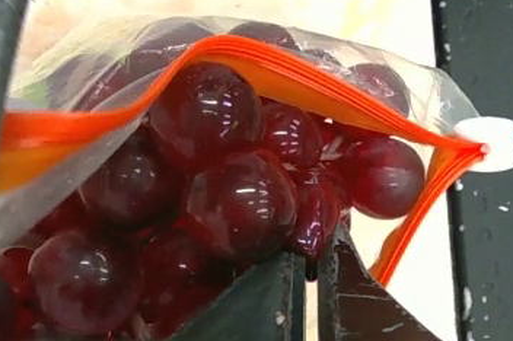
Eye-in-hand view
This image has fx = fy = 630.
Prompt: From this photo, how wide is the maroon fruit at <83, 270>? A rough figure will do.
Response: About 2 cm, judging by the image.

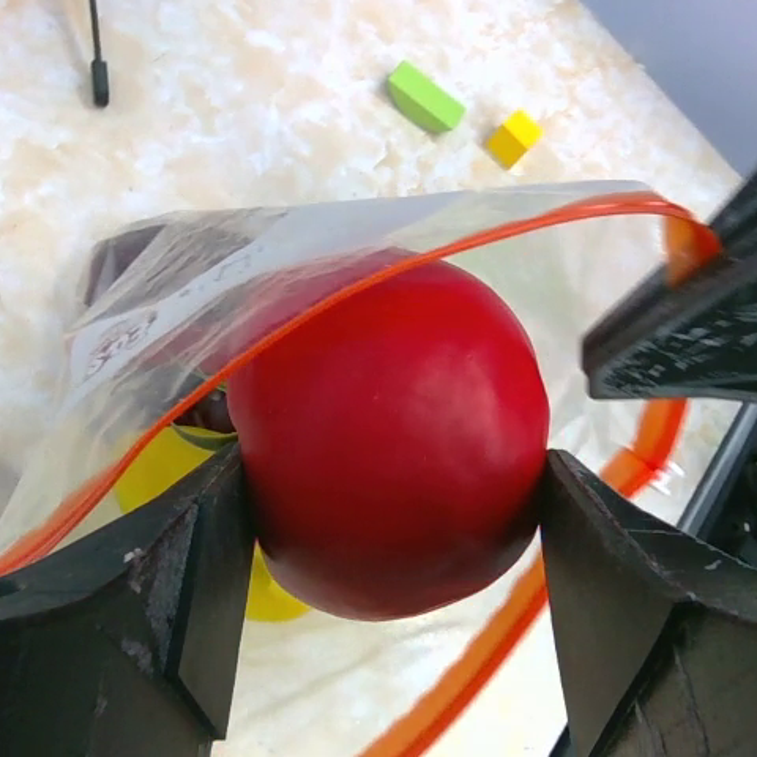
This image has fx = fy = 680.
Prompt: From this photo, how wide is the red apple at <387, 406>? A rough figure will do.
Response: About 6 cm, judging by the image.

